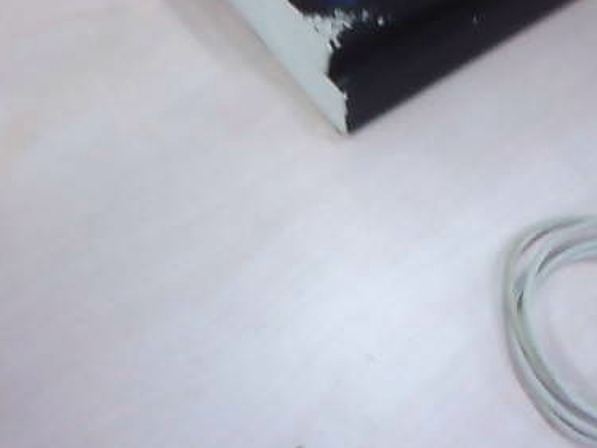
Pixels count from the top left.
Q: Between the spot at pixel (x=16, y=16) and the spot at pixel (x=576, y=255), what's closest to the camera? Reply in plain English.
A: The spot at pixel (x=576, y=255) is the nearer one.
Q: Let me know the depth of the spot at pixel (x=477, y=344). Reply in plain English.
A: The camera is 10.9 inches from the spot at pixel (x=477, y=344).
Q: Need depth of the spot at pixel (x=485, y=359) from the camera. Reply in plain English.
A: Its depth is about 10.8 inches.
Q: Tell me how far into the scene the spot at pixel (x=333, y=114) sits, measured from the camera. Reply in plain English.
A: Roughly 12.3 inches from the viewpoint.
